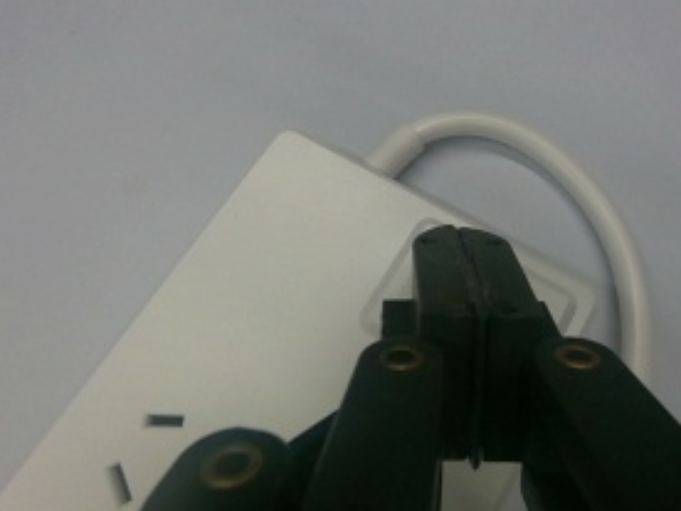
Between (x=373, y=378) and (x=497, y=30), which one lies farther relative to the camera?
(x=497, y=30)

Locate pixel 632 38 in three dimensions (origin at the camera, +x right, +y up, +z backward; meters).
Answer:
(0.091, 0.068, -0.155)

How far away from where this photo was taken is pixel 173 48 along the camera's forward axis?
18.0 centimetres

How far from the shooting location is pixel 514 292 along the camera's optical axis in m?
0.08

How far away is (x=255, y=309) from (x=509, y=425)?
0.06 metres

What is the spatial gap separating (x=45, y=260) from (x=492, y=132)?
0.427 ft

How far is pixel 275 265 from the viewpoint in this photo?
0.12 metres

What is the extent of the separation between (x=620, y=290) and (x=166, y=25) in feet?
0.54

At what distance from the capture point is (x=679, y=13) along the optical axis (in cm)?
15.6

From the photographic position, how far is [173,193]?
0.16 m

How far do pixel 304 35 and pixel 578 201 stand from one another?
0.10 metres

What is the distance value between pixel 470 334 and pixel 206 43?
145 millimetres

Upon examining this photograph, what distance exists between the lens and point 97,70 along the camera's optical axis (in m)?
0.18

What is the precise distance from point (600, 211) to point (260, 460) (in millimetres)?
113

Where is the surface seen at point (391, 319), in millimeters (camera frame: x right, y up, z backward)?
(9, -11, -88)

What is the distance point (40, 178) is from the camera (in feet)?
0.56

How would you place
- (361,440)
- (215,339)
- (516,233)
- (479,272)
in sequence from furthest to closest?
1. (516,233)
2. (215,339)
3. (479,272)
4. (361,440)

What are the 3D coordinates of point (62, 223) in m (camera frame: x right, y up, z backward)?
(-0.079, 0.009, -0.164)

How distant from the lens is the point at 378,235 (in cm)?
12.0

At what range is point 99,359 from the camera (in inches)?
5.84

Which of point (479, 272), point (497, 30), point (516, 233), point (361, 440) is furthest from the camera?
point (497, 30)

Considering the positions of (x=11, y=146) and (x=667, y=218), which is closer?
(x=667, y=218)
